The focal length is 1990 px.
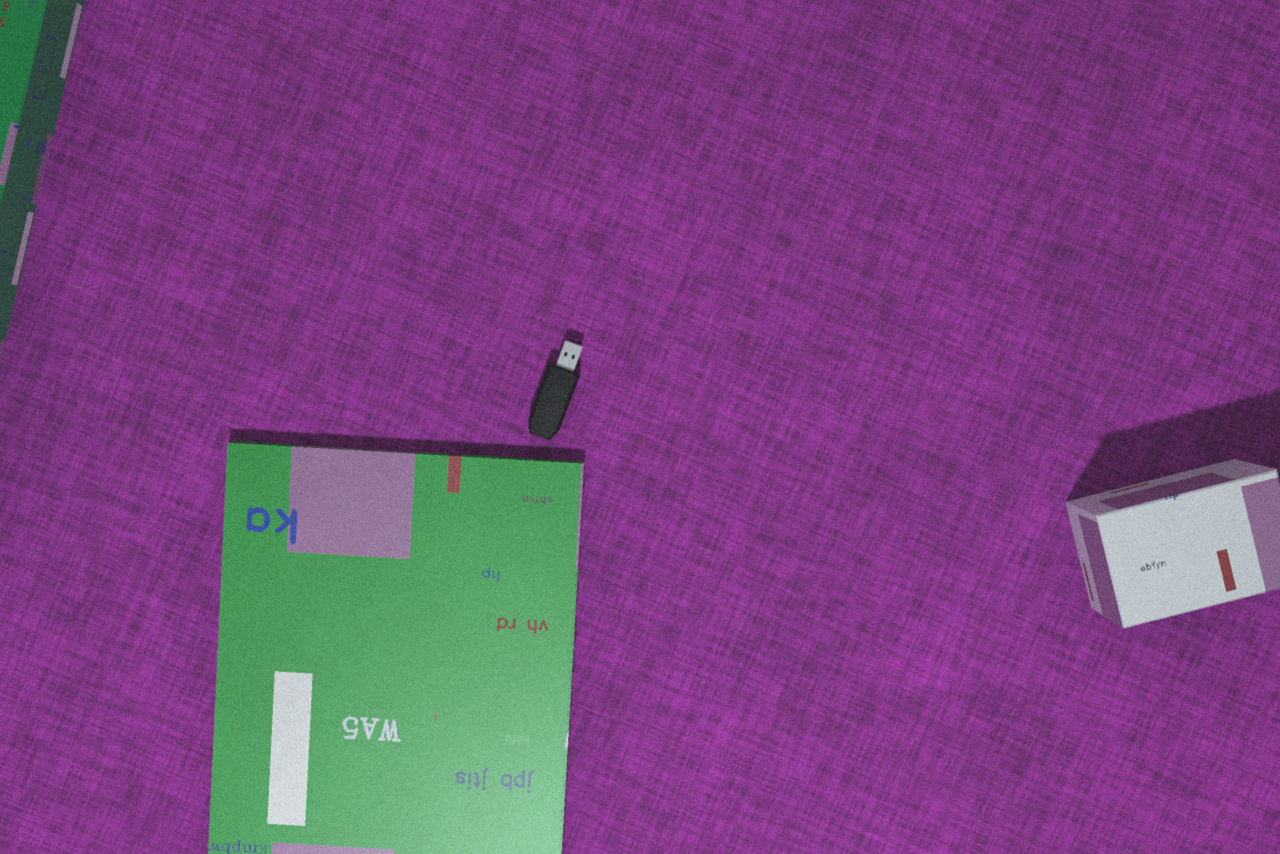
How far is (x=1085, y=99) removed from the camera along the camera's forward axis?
0.877 meters

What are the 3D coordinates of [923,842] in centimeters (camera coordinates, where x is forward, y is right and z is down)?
(89.5, 12.7, 18.7)

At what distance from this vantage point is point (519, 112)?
2.876 feet

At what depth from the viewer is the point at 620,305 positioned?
0.881 meters

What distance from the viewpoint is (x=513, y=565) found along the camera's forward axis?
2.875 feet

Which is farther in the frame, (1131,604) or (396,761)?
(396,761)

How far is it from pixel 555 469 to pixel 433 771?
0.474ft

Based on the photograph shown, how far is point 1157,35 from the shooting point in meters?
0.875

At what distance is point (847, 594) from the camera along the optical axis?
34.99 inches

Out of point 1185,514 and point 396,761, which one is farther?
point 396,761

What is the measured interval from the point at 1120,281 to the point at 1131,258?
1.1 centimetres

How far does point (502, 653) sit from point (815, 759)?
0.148 meters

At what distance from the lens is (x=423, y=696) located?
88.0 centimetres

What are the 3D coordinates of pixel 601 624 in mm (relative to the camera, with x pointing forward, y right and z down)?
(889, -17, 88)

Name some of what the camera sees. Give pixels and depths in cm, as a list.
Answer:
- plug [555,393]: 87.1 cm

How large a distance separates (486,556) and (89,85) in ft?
0.888

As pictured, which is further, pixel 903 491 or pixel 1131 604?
pixel 903 491

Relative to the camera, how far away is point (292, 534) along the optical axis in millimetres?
875
